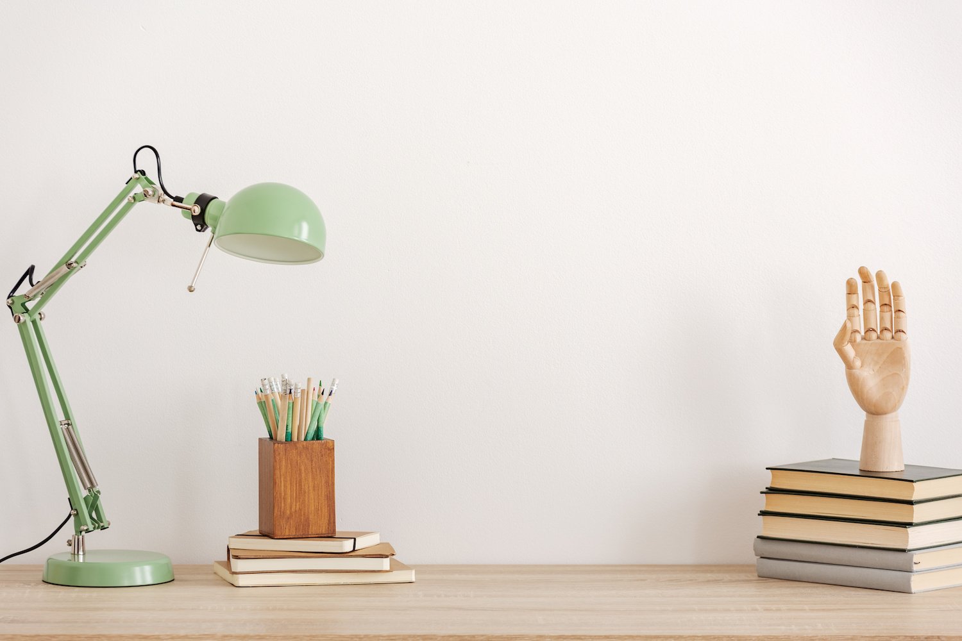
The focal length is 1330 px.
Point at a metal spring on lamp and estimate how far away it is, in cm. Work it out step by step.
Position in the image: (78, 456)
Endpoints: (63, 419), (90, 488)
Apparent span = sqrt((90 - 63)^2 + (488 - 419)^2) = 74 px
Physical span: about 8.0 cm
Distance = focal length * physical span / apparent span = 1330 * 8.0 / 74 = 143.8 cm
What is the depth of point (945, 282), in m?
1.611
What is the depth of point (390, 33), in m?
1.592
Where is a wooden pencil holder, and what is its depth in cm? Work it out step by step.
Position in the image: (296, 488)
Endpoints: (294, 441), (297, 537)
Apparent span = sqrt((297 - 294)^2 + (537 - 441)^2) = 96 px
Physical span: about 10.3 cm
Distance = focal length * physical span / apparent span = 1330 * 10.3 / 96 = 142.7 cm
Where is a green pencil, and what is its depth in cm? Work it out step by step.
Position in the image: (326, 409)
Endpoints: (317, 439), (335, 379)
Apparent span = sqrt((335 - 317)^2 + (439 - 379)^2) = 63 px
Physical span: about 7.0 cm
Distance = focal length * physical span / apparent span = 1330 * 7.0 / 63 = 147.8 cm
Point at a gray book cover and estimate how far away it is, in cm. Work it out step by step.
Position in the image: (835, 554)
Endpoints: (754, 547), (914, 562)
Apparent span = sqrt((914 - 754)^2 + (562 - 547)^2) = 161 px
Physical span: about 17.3 cm
Distance = focal length * physical span / apparent span = 1330 * 17.3 / 161 = 142.9 cm
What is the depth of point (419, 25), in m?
1.595
